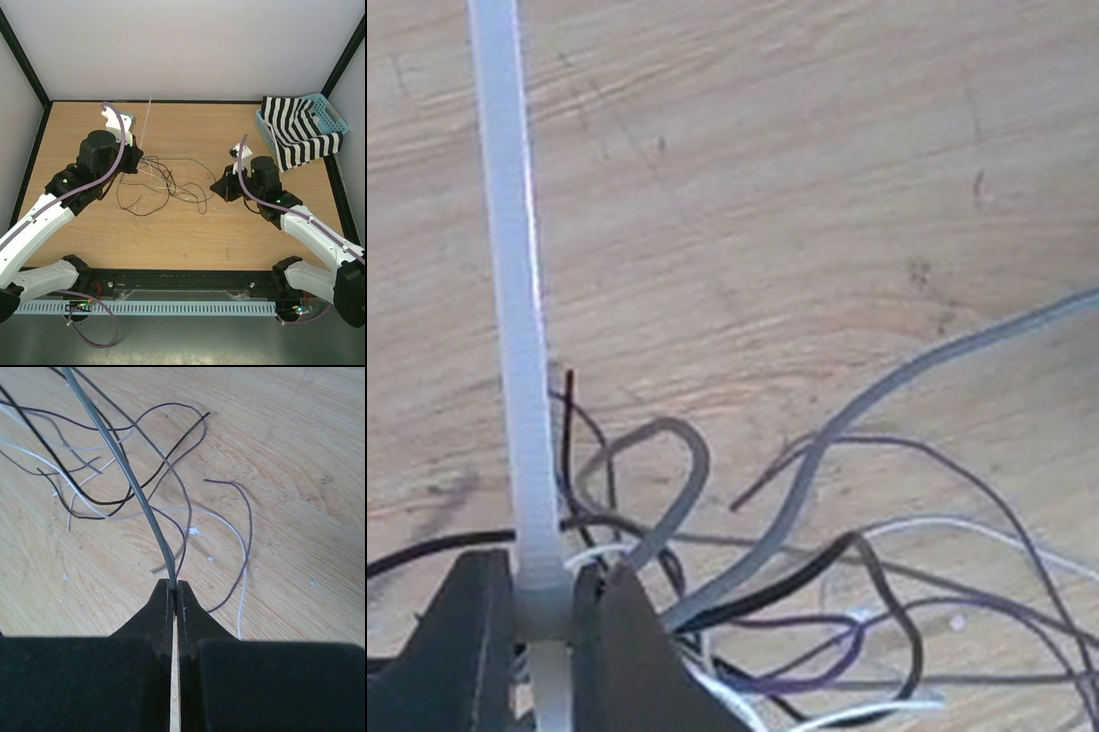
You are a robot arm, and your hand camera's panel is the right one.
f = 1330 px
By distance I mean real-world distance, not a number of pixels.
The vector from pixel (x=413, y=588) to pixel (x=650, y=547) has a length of 7.7 cm.
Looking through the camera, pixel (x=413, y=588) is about 40.7 cm away.
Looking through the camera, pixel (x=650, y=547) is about 42.9 cm away.
